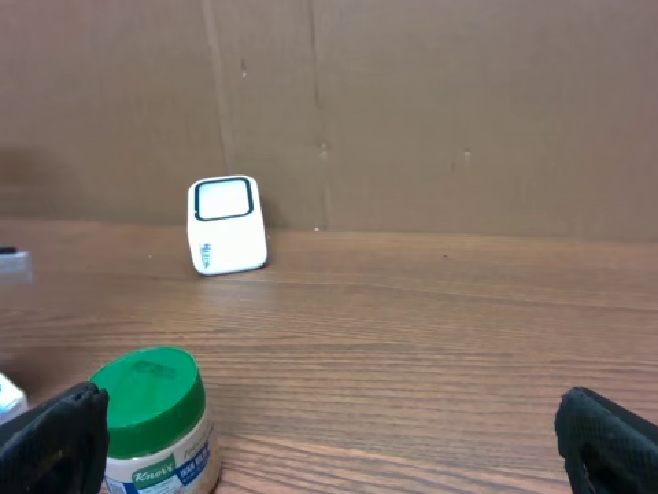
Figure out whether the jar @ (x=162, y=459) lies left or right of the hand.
left
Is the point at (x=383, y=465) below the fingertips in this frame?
yes
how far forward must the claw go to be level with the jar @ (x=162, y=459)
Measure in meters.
0.099
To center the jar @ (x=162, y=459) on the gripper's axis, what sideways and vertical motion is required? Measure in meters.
0.101 to the left, then 0.135 down
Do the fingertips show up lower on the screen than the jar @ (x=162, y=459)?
no
